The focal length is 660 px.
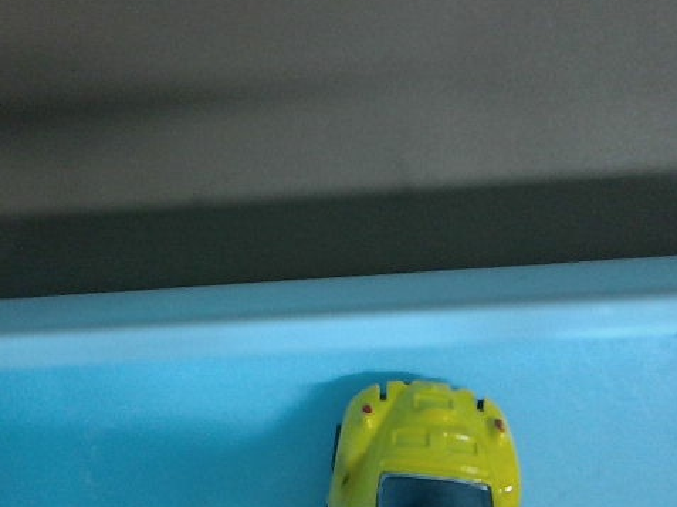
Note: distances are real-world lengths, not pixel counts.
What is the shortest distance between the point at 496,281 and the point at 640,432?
62 millimetres

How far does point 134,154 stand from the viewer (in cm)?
17.8

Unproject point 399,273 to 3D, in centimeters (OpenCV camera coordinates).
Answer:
(1.7, 0.5, 18.1)

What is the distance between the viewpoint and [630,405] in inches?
7.17

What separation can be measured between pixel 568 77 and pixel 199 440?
0.463 feet

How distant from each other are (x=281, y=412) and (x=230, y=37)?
10.3cm

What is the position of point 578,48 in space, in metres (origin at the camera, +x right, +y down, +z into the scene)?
(0.063, -0.054, 0.177)

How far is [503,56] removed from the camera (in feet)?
0.579

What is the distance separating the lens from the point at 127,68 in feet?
0.577

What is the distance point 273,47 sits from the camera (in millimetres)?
176

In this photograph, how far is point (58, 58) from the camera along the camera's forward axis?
0.175 metres

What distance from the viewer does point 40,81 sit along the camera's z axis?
0.176m

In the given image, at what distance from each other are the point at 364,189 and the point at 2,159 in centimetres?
10.0

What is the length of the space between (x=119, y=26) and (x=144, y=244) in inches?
2.35

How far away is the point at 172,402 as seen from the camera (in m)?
0.181

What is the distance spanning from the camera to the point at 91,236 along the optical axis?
0.179m

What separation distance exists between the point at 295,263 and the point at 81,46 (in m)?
0.083

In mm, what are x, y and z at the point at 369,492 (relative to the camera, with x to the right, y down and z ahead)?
(7, 54, 151)
